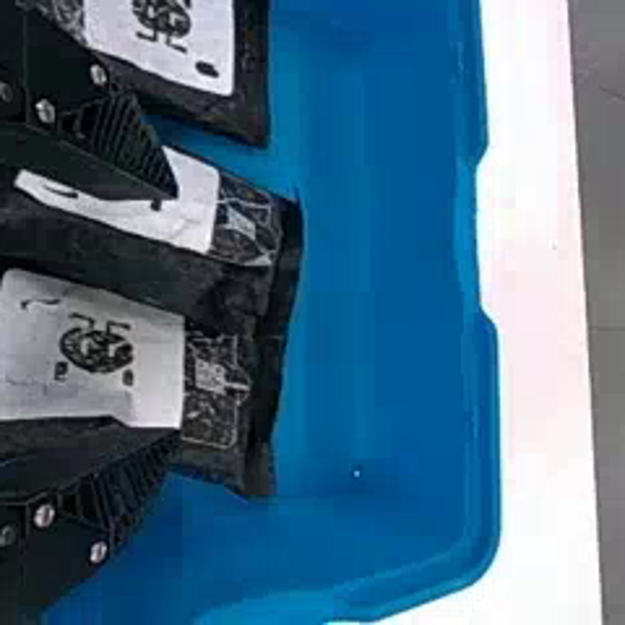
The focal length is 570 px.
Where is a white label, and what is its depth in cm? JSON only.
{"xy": [84, 347], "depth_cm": 19.8}
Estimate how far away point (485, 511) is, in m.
0.259
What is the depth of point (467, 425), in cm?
26.2
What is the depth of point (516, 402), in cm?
37.9
